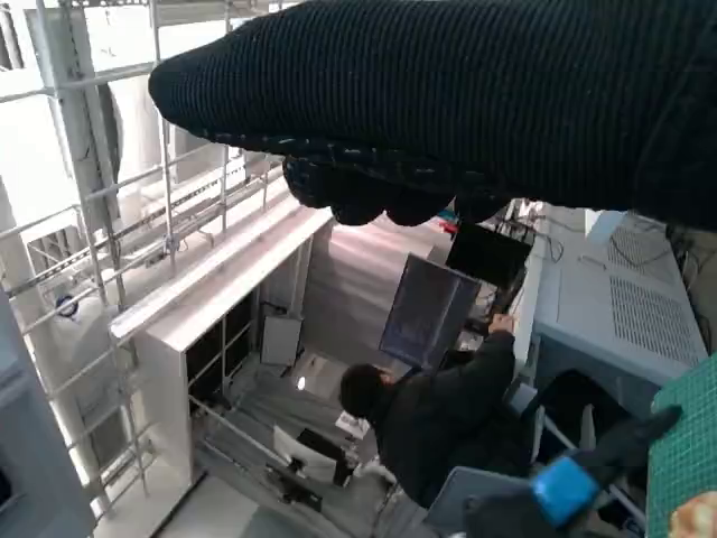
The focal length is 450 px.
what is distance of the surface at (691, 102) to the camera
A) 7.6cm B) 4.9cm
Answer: B)
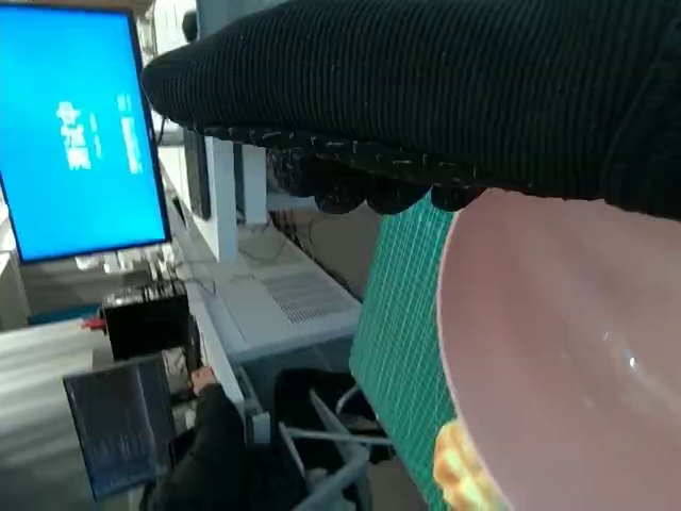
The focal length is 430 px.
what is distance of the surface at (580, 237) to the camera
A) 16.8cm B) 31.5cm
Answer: A)
